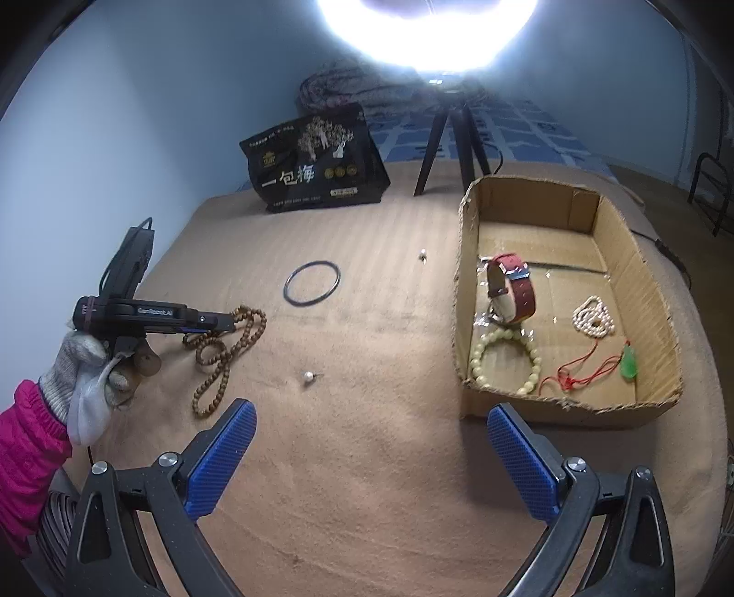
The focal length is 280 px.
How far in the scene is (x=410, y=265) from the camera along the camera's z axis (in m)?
0.307

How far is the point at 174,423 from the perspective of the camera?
248 mm

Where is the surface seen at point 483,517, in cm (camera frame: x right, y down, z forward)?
(7.7, 13.3, 14.3)

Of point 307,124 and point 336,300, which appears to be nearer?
point 336,300

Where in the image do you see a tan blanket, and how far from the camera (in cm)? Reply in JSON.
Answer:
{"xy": [367, 413], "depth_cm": 21.3}

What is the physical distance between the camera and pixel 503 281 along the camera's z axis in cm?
23.0

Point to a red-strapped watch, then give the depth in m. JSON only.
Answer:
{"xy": [512, 294], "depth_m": 0.188}

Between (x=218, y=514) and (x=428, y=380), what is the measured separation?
221 mm

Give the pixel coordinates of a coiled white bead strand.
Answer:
(594, 317)

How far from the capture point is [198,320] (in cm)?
24.7

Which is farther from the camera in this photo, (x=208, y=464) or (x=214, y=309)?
(x=214, y=309)

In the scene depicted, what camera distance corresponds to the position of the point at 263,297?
0.335 m

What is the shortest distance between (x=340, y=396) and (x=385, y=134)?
78.9 centimetres

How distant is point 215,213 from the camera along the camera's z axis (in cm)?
58.2

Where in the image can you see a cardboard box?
[652, 294]

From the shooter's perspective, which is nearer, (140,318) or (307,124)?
(140,318)

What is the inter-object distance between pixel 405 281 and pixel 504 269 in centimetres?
12.0

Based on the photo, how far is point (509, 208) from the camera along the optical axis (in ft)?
0.971

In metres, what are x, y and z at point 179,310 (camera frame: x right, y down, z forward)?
(-0.176, -0.008, 0.218)

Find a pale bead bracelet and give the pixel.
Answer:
(505,361)

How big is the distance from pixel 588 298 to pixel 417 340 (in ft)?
0.587

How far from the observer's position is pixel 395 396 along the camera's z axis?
21.7 centimetres

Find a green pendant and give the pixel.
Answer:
(630, 364)
